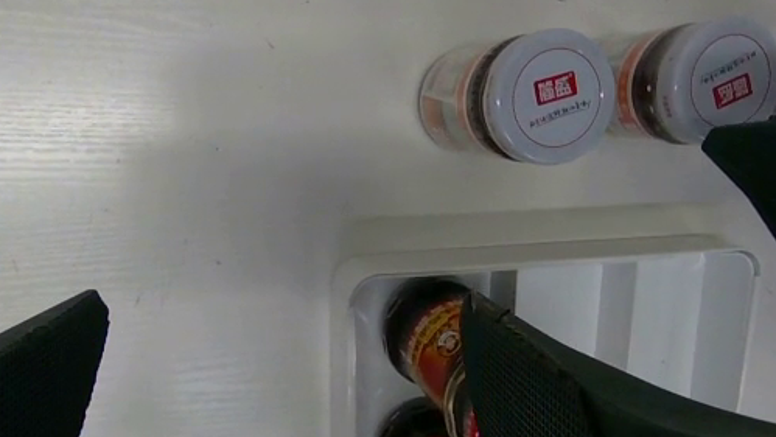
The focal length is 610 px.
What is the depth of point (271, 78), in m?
0.343
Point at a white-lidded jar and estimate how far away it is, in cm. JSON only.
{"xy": [529, 98], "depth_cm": 27.3}
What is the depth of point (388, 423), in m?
0.391
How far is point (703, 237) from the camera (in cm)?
41.2
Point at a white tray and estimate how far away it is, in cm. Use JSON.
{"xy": [633, 288], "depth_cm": 40.7}
